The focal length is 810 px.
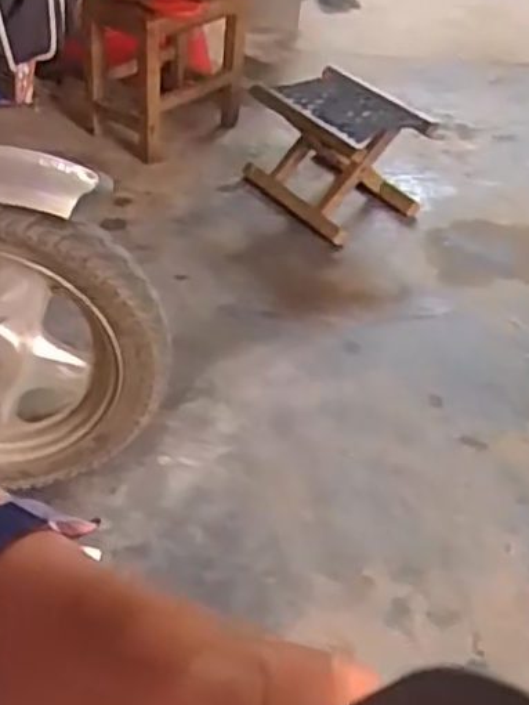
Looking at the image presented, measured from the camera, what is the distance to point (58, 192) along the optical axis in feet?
2.399

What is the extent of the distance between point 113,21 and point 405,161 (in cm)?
64.0

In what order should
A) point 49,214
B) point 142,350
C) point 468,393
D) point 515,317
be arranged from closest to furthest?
1. point 49,214
2. point 142,350
3. point 468,393
4. point 515,317

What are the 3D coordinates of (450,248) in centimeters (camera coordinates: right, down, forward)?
(32.8, -18.6, 143.2)

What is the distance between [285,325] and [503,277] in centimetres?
39.1

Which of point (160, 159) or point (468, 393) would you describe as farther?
point (160, 159)

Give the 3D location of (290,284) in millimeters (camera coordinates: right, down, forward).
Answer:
(43, -113, 1323)

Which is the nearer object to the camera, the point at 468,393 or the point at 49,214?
the point at 49,214

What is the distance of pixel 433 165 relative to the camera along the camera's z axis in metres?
1.628

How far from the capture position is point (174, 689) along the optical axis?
0.787 feet

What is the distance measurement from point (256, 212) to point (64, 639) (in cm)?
126.0

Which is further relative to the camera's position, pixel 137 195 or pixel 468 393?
pixel 137 195

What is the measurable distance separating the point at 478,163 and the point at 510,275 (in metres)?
0.429

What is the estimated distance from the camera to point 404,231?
4.866 ft

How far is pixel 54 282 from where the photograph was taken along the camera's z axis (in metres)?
0.825

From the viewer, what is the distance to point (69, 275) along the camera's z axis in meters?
0.773

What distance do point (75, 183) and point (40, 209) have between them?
4.2 centimetres

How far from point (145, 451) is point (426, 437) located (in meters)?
0.372

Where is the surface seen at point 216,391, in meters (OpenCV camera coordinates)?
(-0.067, 0.053, 1.120)

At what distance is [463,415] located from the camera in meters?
1.142

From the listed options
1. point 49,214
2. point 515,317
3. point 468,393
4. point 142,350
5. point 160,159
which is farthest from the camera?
point 160,159

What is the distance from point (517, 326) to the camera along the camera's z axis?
4.200 ft

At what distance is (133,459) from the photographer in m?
1.036
